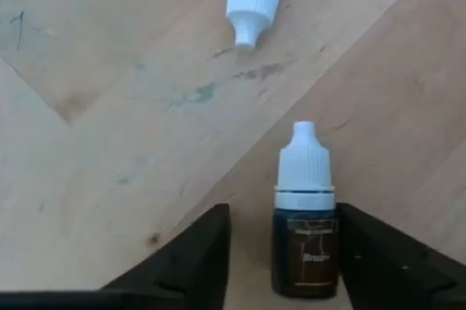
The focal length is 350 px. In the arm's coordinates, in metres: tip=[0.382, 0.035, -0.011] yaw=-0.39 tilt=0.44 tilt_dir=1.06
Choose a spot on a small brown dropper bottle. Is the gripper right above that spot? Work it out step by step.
Small brown dropper bottle: pixel (305, 239)
Spot straight below the gripper: (280, 215)
Gap right in the picture ~ 0.005 m
Gap up in the picture ~ -0.007 m
Picture right, in the arm's axes = (cos(yaw), sin(yaw)) = (cos(-0.39), sin(-0.39)) = (0.925, -0.380)
Picture up, in the arm's axes = (-sin(yaw), cos(yaw)) = (0.380, 0.925)
Move = gap right * picture right + gap up * picture up = 0.005 * (0.925, -0.380) + (-0.007) * (0.380, 0.925) = (0.002, -0.008) m
Goal = tip + move = (0.382, 0.035) + (0.002, -0.008) = (0.384, 0.027) m
Length of the move = sqrt(0.002**2 + (-0.008)**2) = 0.008 m
Lined up (within 0.02 m)? 0.008 < 0.02, so yes
